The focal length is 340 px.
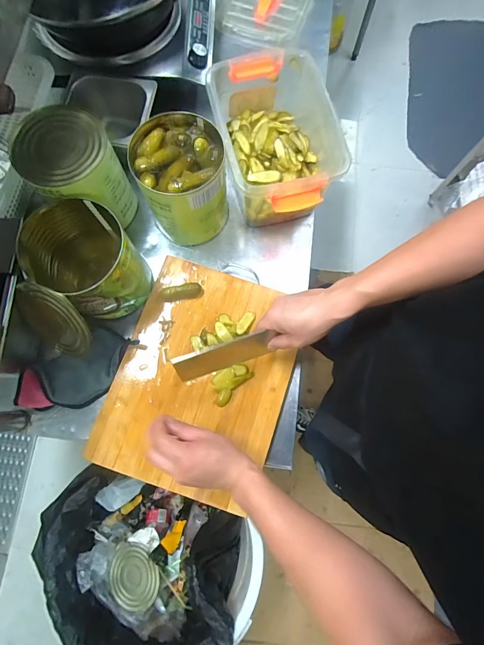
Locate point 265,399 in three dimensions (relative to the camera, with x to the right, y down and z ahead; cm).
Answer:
(4.2, 13.9, 60.7)

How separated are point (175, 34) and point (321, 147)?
0.39 meters

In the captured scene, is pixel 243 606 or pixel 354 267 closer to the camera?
pixel 243 606

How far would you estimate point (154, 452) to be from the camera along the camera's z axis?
0.45 m

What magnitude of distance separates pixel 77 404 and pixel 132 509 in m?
0.41

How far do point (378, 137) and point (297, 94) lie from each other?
3.866 feet

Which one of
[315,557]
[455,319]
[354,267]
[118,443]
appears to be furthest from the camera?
[354,267]

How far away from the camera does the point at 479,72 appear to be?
169.3cm

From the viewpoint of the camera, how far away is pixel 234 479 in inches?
17.48

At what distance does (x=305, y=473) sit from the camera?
1234 mm

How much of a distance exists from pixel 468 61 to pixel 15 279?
2.27m

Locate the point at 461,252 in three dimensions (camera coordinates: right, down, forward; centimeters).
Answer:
(24.8, -7.9, 38.0)

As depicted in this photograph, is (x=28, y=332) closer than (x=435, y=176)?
Yes

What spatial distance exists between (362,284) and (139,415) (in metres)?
0.42

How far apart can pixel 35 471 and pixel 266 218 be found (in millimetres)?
1375

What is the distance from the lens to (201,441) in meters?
0.46

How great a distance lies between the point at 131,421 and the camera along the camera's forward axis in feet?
1.91

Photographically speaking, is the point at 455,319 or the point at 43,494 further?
the point at 43,494

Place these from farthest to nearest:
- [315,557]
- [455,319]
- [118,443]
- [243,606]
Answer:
1. [243,606]
2. [118,443]
3. [315,557]
4. [455,319]

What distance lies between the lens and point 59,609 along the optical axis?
73.3 cm

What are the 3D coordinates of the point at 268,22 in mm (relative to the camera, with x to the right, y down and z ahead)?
(62, -703, 791)

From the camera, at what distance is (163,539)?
82.4cm

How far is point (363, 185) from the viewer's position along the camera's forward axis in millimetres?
1538
